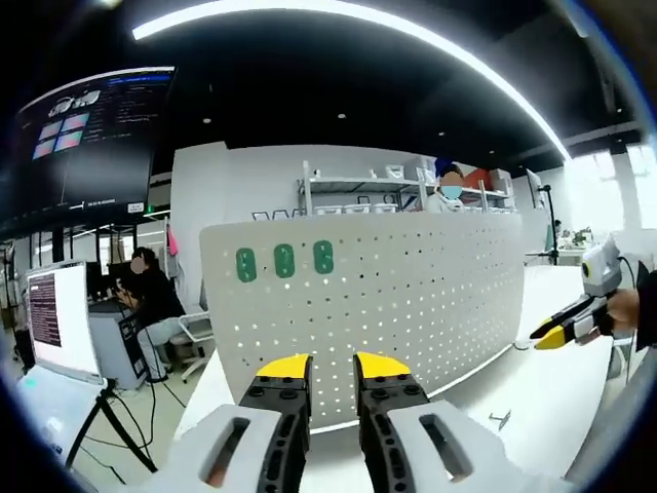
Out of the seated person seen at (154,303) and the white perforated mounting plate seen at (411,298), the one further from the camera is the seated person.
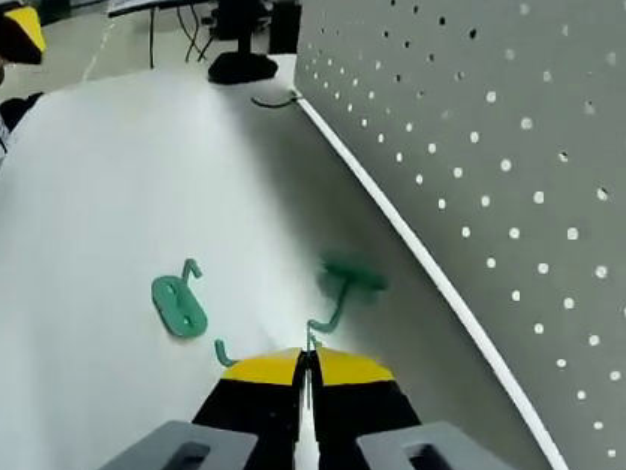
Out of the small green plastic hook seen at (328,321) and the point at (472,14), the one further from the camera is the small green plastic hook seen at (328,321).
